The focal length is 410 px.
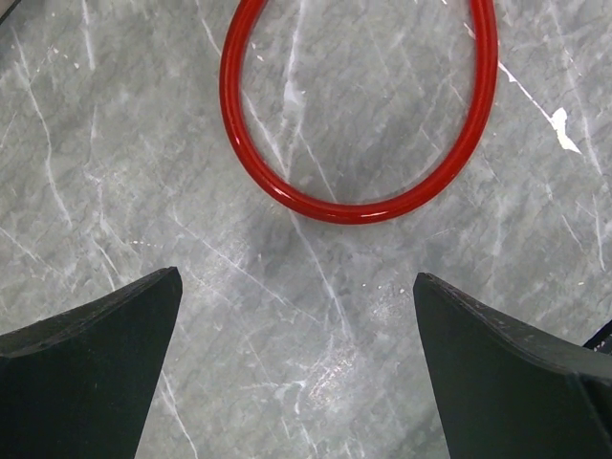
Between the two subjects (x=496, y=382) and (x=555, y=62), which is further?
(x=555, y=62)

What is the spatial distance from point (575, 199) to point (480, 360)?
23.7cm

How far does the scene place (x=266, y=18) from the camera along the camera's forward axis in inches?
10.49

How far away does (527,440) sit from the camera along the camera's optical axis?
7.2cm

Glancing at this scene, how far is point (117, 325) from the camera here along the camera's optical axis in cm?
10.4

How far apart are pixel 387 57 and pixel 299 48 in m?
0.058

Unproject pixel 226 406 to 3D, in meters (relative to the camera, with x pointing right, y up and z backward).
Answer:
(-0.056, -0.124, -0.288)

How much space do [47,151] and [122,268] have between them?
9.1cm

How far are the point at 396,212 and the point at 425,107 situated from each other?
0.237ft

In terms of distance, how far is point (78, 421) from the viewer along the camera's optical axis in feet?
0.287

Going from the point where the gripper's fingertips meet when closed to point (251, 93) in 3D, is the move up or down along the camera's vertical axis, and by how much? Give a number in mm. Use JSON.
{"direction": "up", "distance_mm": 107}

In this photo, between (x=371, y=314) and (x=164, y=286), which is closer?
(x=164, y=286)

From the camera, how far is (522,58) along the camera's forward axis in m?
0.267

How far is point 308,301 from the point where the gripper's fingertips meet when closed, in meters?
0.135

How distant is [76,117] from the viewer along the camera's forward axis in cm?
27.3

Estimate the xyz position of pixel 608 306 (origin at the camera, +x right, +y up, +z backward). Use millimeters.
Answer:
(210, -53, -280)

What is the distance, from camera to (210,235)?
278mm

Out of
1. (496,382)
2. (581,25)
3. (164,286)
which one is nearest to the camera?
(496,382)

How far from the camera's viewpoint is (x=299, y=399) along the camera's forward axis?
0.287 m

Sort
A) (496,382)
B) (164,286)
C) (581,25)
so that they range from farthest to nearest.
1. (581,25)
2. (164,286)
3. (496,382)

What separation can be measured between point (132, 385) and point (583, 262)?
290 mm

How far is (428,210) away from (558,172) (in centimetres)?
9.1

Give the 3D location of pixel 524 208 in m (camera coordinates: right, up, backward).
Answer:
(0.147, 0.014, -0.275)

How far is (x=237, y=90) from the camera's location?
264 millimetres

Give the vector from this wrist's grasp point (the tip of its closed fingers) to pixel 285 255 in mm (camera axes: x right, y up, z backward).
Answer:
(-10, 1, -129)

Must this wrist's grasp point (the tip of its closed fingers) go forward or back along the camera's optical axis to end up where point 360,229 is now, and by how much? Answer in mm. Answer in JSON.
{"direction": "forward", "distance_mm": 128}
